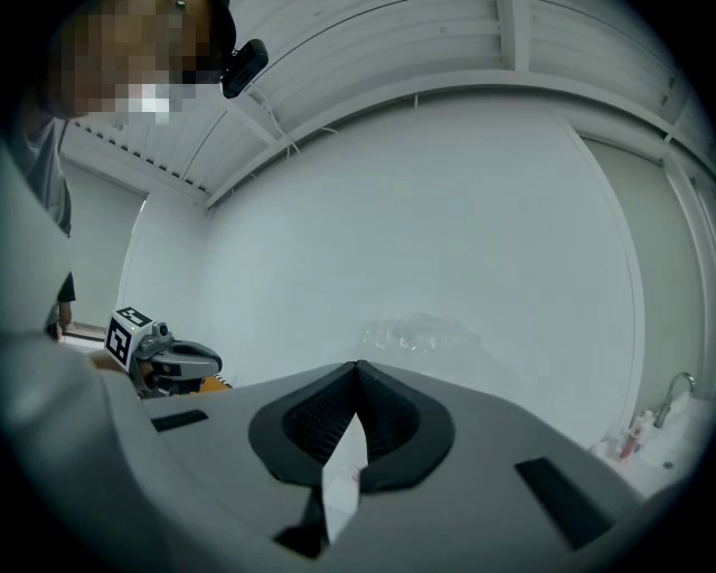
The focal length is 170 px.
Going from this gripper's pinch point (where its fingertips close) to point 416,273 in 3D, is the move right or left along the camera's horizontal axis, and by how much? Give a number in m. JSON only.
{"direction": "right", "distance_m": 0.212}

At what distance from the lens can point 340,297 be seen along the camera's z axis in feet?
2.318

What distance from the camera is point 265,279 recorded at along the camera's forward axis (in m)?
0.957

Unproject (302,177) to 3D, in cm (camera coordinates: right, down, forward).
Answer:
(-39.2, -72.0, 101.7)

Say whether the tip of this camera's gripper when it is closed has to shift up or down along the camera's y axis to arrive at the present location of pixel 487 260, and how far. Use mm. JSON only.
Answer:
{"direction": "up", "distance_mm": 128}

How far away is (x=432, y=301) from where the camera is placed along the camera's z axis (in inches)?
21.56

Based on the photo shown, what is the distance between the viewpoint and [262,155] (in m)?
1.136

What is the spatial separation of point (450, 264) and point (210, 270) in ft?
6.694

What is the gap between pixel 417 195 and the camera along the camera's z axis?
0.647 m

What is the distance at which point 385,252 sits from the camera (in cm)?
65.9

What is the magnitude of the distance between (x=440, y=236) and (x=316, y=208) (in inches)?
26.40

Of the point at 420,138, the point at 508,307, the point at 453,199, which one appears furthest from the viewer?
the point at 420,138

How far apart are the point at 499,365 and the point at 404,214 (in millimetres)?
649

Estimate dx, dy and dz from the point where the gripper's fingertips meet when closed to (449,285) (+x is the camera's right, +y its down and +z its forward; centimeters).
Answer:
(30.9, -4.1, 42.7)

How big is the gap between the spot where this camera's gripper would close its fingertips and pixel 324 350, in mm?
646

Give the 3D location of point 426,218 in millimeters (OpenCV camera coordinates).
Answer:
(261, -249, 612)

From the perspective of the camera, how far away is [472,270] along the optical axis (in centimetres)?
50.7

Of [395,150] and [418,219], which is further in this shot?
[395,150]

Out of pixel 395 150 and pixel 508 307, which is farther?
pixel 395 150

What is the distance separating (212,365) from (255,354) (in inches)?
34.37

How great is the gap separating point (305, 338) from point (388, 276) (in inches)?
18.51

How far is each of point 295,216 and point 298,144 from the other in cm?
77.3

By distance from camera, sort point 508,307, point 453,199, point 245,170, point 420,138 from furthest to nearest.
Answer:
point 245,170 → point 420,138 → point 453,199 → point 508,307

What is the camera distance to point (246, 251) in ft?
3.719

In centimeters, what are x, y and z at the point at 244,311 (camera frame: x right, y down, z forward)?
(-77.8, 19.8, 100.2)

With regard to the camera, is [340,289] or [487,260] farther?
[340,289]

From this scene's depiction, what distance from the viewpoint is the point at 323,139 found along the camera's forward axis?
104.0 cm
